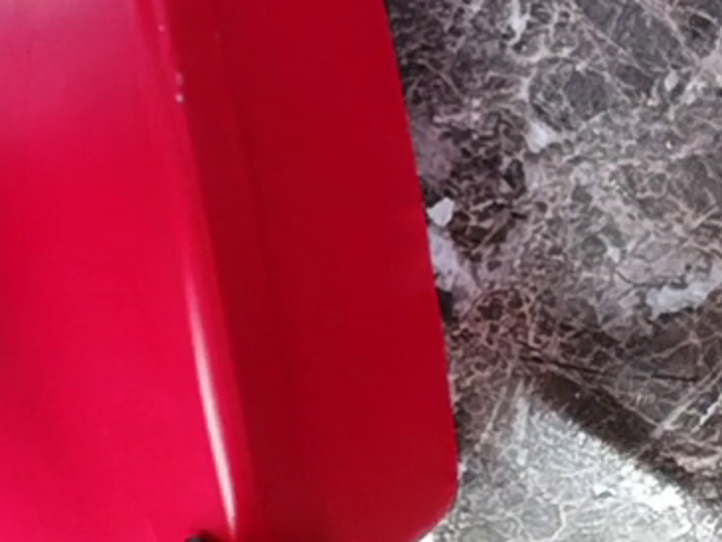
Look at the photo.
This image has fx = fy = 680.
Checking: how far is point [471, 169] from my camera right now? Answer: That's 12.6 centimeters.
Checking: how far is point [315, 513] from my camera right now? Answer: That's 9.4 centimeters.
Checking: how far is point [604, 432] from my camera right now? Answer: That's 12.1 centimeters.
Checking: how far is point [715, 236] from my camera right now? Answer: That's 10.4 centimeters.
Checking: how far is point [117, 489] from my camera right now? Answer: That's 9.8 centimeters.
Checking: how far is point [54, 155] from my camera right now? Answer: That's 9.2 centimeters.
